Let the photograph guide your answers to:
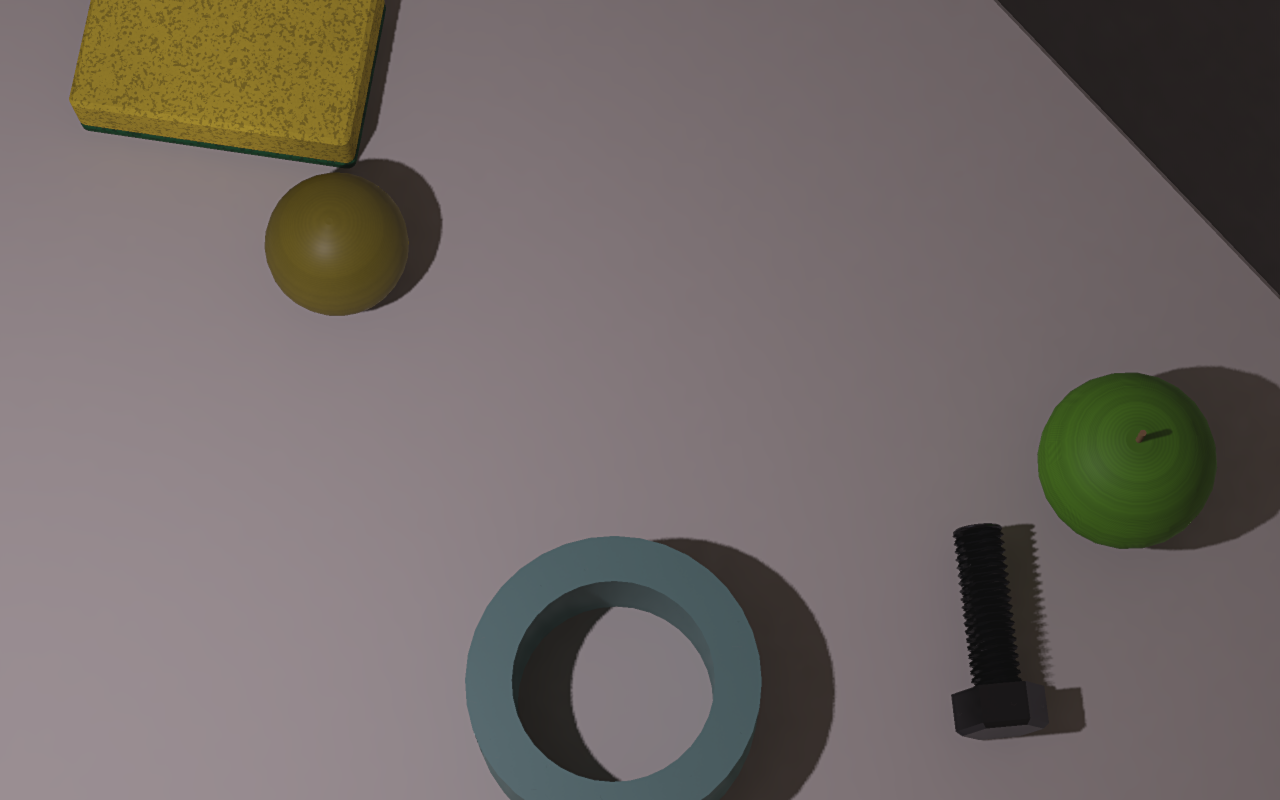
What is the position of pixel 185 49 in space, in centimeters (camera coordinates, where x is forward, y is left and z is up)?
(122.6, 18.3, 14.1)

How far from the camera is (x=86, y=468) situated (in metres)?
1.211

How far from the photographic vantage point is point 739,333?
122.3 cm

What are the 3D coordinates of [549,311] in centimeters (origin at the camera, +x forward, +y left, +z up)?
(122.6, 3.6, 3.6)

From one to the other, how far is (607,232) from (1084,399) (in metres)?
0.209

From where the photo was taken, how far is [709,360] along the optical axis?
4.004 feet

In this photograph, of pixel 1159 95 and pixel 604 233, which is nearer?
pixel 604 233

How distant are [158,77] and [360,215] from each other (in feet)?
0.364

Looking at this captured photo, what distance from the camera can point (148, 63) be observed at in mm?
1224

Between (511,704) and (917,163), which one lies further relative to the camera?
(917,163)

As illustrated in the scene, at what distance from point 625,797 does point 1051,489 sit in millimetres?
202

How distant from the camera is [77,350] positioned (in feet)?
4.015

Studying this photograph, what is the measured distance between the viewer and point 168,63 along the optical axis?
122.4 cm

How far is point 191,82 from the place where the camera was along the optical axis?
4.008 ft

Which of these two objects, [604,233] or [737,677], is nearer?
[737,677]

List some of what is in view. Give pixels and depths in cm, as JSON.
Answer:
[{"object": "ball", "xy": [336, 244], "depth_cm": 117.7}]

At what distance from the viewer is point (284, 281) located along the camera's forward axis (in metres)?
1.190

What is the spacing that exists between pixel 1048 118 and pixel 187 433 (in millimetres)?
372
